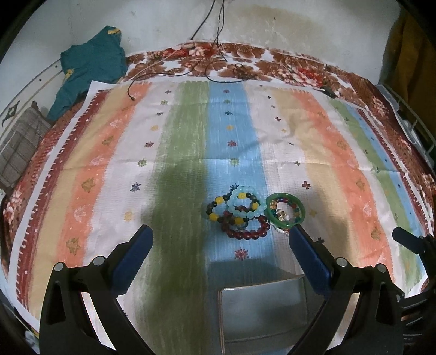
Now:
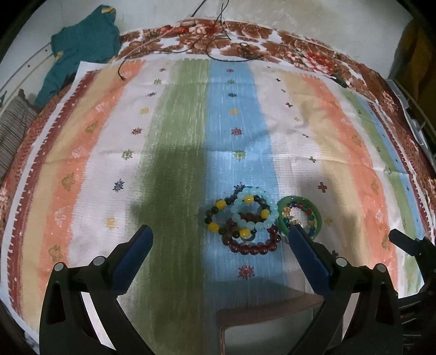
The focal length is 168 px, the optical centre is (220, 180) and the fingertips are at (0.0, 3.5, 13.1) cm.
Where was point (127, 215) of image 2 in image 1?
[143, 209]
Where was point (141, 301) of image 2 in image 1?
[151, 279]
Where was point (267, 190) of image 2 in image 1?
[257, 188]
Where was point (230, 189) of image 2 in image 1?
[227, 189]
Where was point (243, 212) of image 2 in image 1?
[238, 205]
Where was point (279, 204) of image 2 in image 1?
[268, 199]
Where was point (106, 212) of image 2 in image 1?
[124, 208]
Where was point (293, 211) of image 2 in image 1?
[280, 205]
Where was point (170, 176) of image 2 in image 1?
[178, 179]
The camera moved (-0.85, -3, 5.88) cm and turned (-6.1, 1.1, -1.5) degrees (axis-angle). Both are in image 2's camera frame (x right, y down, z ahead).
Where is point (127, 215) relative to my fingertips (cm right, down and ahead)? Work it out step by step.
Same point in image 1: (143, 209)
Lens distortion: large, but it mostly cancels out here
With the camera's turn undone = (143, 209) rotated by (6.1, -1.1, 1.5) degrees = (140, 189)
Disparity in y = 189 - 215 = -26 px
Pixels from centre = 189 - 180 = 9 px
Depth = (focal length * move down - pixels from centre * move ahead) / disparity = (168 * (-3) - 9 * 5.88) / (-26) = (-504 - 52.92) / (-26) = -556.92 / (-26) = 21.4 cm
Right of the camera ≈ -13.7 cm
Down from the camera ≈ 5.1 cm
From the fingertips = (right, down, depth) - fingertips = (-13.7, 5.1, 21.4) - (0.0, 3.5, 13.1) = (-13.7, 1.6, 8.3) cm
Between the fingers? no
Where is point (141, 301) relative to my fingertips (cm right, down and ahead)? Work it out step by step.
Same point in image 1: (151, 279)
Lens distortion: too large to triangulate
Depth by eye ≈ 15.2 cm
Right of the camera ≈ -10.1 cm
Down from the camera ≈ 15.2 cm
From the fingertips = (right, down, depth) - fingertips = (-10.1, 15.2, 15.2) - (0.0, 3.5, 13.1) = (-10.1, 11.7, 2.1) cm
Between the fingers? no
